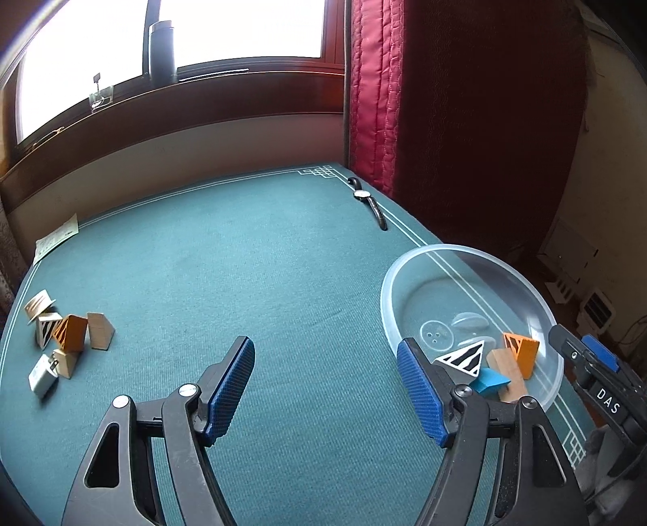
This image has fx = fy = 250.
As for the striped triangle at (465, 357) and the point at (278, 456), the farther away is the striped triangle at (465, 357).
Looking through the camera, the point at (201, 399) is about 0.07 m away.
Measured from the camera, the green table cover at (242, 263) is 0.29 m away.
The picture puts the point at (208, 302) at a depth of 0.24 m.
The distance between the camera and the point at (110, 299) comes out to 0.22 m.
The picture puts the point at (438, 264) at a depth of 0.31 m.
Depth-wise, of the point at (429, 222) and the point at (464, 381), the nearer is the point at (464, 381).
